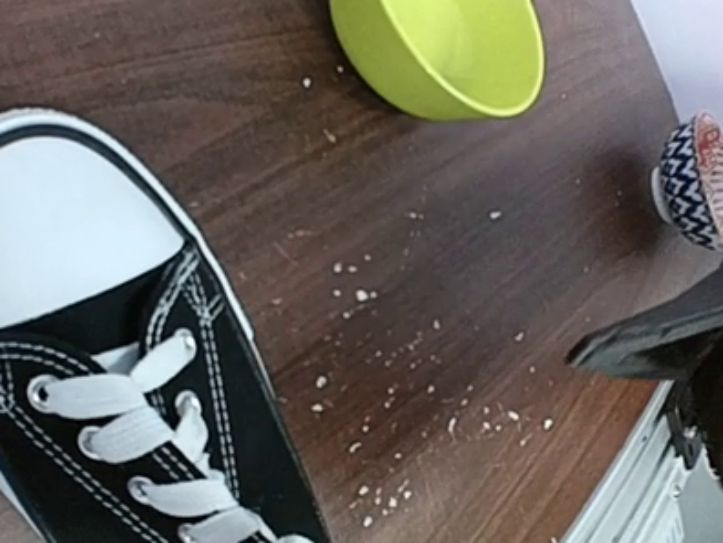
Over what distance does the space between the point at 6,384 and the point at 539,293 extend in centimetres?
27.6

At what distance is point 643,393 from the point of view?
406mm

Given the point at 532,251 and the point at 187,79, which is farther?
the point at 532,251

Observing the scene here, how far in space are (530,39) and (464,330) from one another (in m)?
0.144

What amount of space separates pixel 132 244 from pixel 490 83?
191 millimetres

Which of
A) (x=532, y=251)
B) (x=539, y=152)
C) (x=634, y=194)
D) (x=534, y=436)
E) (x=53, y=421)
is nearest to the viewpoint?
(x=53, y=421)

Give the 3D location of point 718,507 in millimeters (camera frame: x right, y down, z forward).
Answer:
(337, 220, 485)

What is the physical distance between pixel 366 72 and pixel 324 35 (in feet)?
0.101

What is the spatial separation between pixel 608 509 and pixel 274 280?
276mm

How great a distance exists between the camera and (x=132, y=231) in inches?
6.07

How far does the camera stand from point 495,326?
30.2cm

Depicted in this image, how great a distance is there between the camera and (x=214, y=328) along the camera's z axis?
17.2cm

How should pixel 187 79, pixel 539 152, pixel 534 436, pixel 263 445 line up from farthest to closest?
pixel 539 152
pixel 534 436
pixel 187 79
pixel 263 445

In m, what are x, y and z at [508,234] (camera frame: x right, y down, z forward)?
(0.078, -0.019, 0.322)

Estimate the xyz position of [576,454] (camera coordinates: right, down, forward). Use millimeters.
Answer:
(126, 107, 336)

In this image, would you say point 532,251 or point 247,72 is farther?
point 532,251

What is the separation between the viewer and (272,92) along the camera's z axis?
236mm

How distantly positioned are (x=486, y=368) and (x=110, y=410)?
20.0 centimetres

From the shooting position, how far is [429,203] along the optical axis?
28.4cm

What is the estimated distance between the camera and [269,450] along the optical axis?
0.180m

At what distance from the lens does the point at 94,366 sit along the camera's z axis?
13.4cm

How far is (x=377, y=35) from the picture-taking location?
22.4cm
